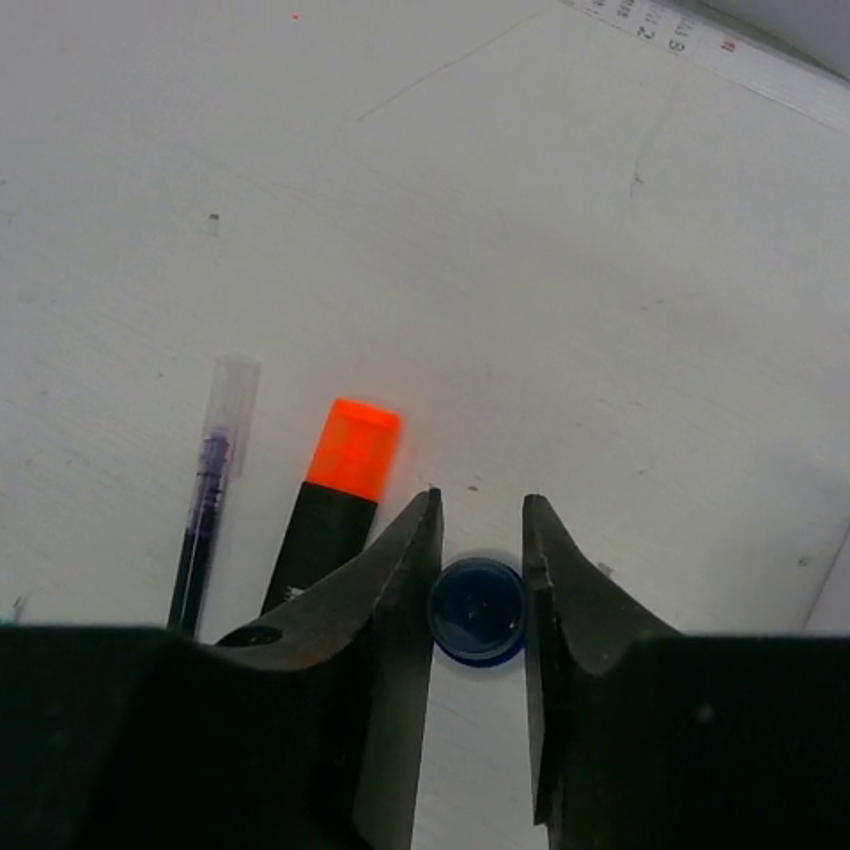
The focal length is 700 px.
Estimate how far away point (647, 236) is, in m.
0.28
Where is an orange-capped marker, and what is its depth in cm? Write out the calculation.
Position in the image: (332, 514)
Endpoints: (296, 500), (369, 526)
Span in the image = sqrt((369 - 296)^2 + (526 - 500)^2) = 77 px
Physical span: about 2.7 cm
Depth = focal length * physical span / span in the image = 700 * 2.7 / 77 = 24.5 cm
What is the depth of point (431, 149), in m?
0.29
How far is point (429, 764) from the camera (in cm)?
23.1
